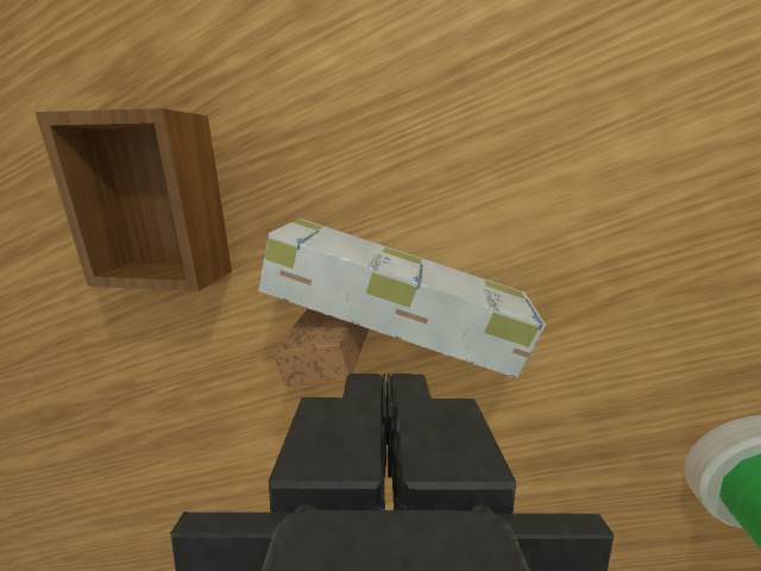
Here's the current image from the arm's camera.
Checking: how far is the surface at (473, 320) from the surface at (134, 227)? 249 millimeters.
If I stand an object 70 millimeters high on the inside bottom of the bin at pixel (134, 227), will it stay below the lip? Nope.
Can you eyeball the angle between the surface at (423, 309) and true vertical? 90°.
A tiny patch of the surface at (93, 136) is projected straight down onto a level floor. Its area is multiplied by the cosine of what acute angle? 90°.
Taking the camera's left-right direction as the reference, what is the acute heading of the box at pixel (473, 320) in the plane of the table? 17°.
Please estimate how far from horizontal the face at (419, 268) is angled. 90°.
